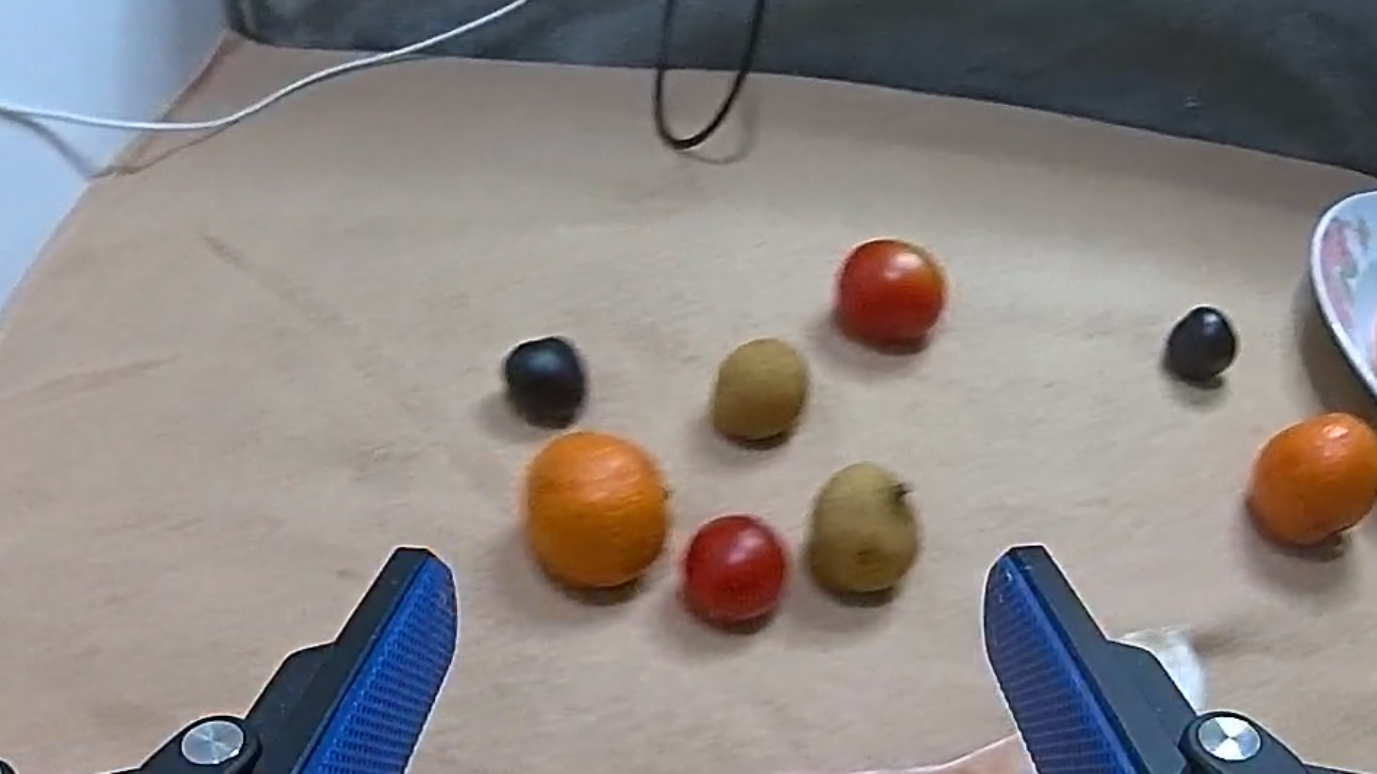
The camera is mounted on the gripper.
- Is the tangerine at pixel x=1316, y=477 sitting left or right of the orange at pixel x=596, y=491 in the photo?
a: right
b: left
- a: right
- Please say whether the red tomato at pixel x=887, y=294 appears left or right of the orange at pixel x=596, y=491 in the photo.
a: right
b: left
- a: right
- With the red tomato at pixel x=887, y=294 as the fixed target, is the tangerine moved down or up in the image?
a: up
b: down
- a: up
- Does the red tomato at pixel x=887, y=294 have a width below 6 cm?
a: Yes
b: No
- a: Yes
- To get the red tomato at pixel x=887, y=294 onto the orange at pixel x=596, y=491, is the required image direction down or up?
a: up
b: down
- b: down
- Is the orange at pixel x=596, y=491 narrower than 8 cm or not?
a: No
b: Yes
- b: Yes
